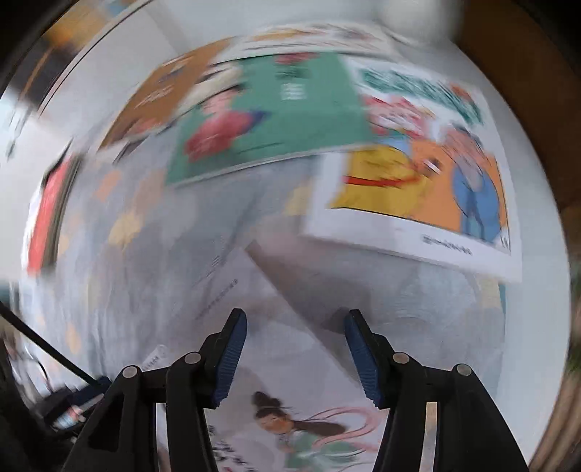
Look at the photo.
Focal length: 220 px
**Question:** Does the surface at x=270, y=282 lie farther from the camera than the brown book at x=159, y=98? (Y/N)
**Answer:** N

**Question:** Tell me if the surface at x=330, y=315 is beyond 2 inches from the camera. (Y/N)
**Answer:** Y

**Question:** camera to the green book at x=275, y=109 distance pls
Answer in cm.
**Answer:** I'd estimate 15.1 centimetres.

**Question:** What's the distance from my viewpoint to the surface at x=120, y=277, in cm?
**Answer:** Its depth is about 16.0 centimetres.

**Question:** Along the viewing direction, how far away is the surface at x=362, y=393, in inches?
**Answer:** Around 4.3 inches.

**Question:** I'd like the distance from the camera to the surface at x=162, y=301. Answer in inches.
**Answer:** 5.7 inches or so.

